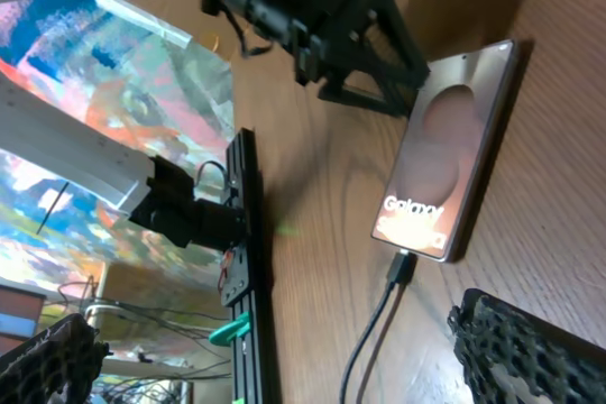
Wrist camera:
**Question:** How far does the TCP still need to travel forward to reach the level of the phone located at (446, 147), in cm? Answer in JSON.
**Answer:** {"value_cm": 19.5}

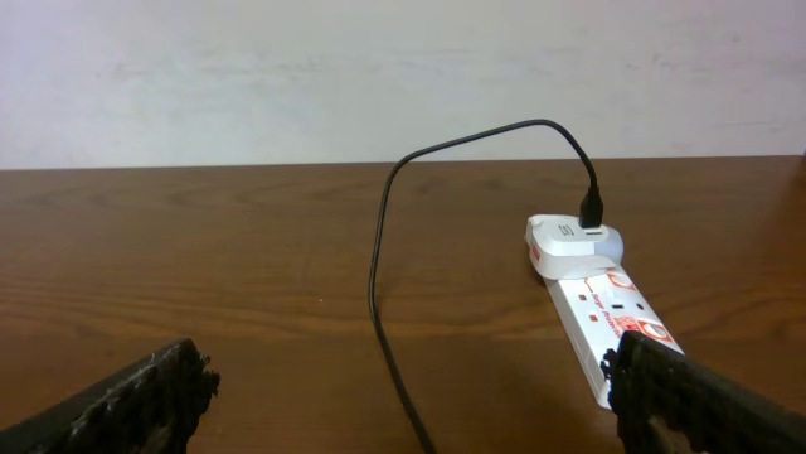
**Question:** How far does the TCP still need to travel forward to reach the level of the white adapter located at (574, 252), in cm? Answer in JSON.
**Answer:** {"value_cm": 21.0}

